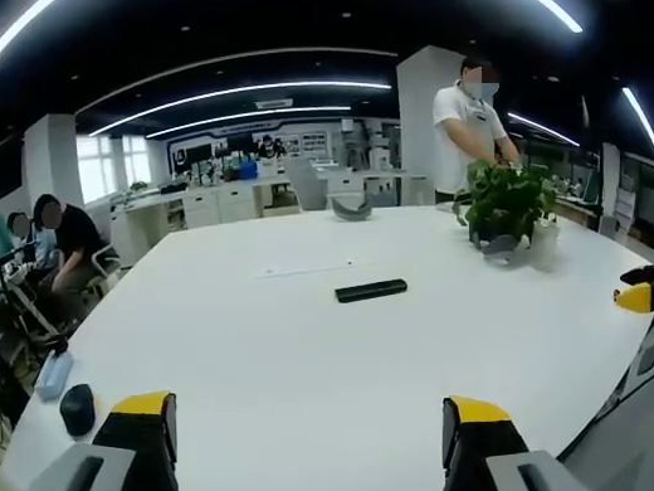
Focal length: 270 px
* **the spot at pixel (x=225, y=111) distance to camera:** 465 centimeters
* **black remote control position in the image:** (x=371, y=290)
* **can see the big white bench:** Yes
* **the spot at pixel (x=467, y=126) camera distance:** 119 centimeters
